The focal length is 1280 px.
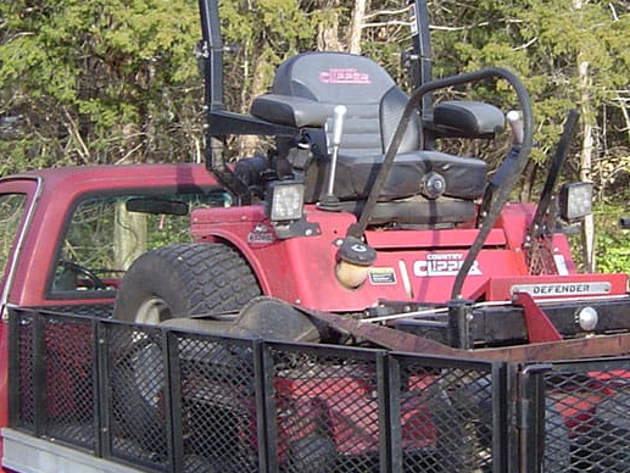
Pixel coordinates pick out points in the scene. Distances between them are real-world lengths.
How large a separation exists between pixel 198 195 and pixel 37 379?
1669 millimetres

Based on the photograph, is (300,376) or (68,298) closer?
(300,376)

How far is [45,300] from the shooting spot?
579 cm

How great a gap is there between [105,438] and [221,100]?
177cm

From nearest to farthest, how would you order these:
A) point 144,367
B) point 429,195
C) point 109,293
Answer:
point 144,367
point 429,195
point 109,293

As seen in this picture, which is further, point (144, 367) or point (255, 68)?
point (255, 68)

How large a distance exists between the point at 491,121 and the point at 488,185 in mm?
432

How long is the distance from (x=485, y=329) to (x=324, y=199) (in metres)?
1.30

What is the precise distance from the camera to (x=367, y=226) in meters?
5.09

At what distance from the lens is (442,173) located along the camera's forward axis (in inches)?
206

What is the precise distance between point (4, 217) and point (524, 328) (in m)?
3.08

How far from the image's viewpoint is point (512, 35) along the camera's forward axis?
740 inches

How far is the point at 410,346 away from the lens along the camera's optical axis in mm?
3731

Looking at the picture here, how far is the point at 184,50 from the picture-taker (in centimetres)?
1654

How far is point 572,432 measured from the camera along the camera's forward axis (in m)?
3.02

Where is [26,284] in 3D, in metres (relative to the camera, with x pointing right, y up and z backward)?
(-1.26, -0.21, -5.70)

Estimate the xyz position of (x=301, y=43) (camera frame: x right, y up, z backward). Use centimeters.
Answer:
(-18, 269, -1794)

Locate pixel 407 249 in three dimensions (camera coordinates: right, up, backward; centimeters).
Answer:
(37, -5, -508)

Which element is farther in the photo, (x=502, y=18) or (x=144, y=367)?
(x=502, y=18)

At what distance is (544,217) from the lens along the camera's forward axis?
5.33 m

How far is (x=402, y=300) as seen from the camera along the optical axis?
16.1 feet

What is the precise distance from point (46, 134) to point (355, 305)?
18.4 m

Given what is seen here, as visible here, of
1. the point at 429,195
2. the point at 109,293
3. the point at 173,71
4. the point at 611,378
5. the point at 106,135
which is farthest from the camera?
the point at 106,135
